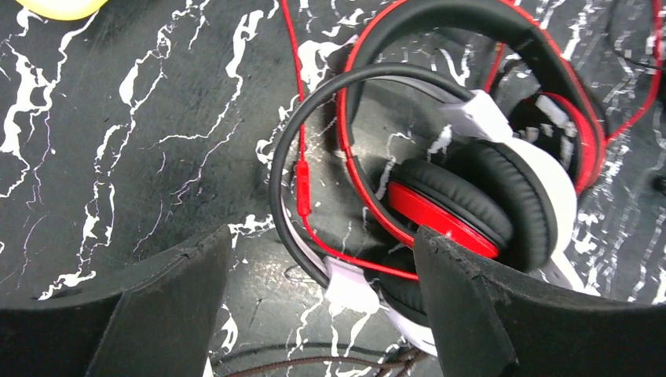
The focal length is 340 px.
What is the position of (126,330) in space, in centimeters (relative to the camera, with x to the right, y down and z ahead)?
(-4.3, 3.0, 7.2)

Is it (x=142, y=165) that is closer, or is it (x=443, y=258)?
(x=443, y=258)

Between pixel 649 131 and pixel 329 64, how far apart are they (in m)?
0.34

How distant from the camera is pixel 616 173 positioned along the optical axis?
337mm

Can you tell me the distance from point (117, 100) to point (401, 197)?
0.20 m

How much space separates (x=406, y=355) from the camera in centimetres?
29.8

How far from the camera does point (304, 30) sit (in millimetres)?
253

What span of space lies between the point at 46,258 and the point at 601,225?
481 millimetres

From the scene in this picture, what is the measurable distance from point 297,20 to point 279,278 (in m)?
0.20

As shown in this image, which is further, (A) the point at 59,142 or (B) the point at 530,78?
(B) the point at 530,78

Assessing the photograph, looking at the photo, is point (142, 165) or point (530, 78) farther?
point (530, 78)

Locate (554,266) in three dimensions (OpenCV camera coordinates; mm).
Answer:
(152, 50, 224)

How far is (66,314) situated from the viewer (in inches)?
2.18

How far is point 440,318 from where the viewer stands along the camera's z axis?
0.379 feet

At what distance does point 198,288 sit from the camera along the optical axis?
0.365 feet

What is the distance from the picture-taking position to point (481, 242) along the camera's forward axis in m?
0.21

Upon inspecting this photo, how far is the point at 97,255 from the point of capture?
0.24 metres

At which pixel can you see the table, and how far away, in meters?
(117, 157), 0.233 meters
